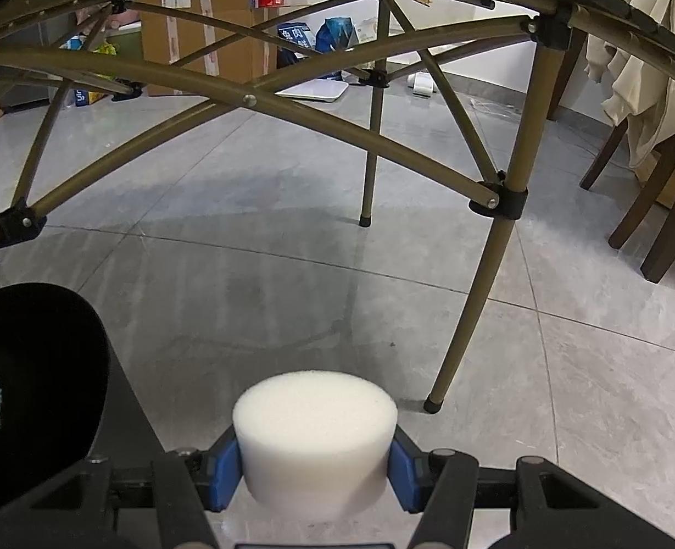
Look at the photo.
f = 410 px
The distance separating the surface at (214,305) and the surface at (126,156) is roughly 404 mm.
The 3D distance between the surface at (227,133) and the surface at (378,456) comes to 1243 mm.
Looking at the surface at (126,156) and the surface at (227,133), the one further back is the surface at (227,133).
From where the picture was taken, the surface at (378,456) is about 109 mm away.
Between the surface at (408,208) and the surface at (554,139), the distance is 1120 mm.
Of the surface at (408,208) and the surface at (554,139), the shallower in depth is the surface at (408,208).
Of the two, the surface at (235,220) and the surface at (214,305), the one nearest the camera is the surface at (214,305).
